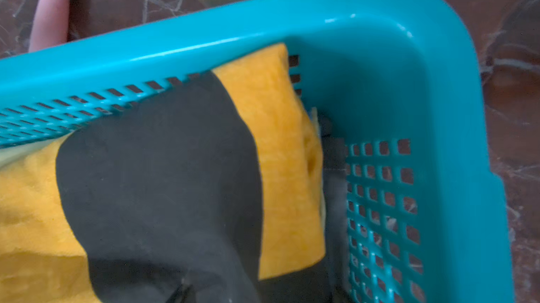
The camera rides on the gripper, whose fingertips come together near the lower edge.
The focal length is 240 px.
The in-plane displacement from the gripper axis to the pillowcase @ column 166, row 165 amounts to 4.7 centimetres left and 3.3 centimetres up.
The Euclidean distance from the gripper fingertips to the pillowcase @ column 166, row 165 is 7.0 centimetres.
